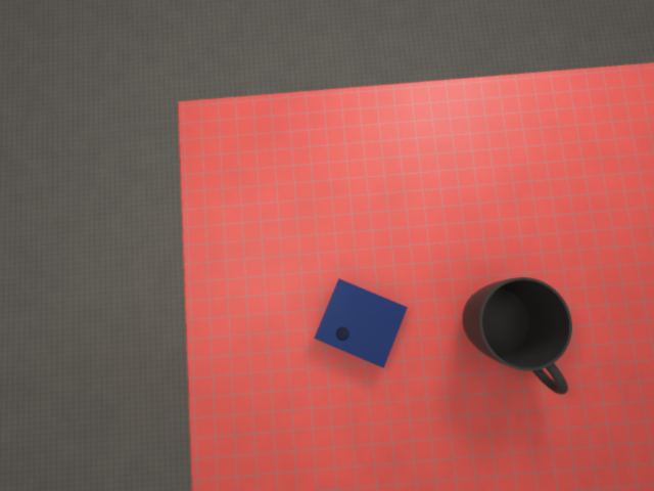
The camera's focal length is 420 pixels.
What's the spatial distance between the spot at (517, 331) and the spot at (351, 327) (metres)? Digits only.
0.20

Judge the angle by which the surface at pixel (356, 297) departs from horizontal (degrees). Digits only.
0

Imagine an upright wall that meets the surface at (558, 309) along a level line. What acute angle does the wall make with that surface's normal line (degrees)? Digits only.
89

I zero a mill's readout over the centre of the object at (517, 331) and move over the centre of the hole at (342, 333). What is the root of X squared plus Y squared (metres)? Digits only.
0.18

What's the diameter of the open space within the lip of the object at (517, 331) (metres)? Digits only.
0.09

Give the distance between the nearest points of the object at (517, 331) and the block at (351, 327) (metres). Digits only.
0.06

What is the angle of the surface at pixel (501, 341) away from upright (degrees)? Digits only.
90

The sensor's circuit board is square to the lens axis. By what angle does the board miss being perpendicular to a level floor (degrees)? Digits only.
82

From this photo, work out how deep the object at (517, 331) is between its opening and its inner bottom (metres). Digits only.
0.07

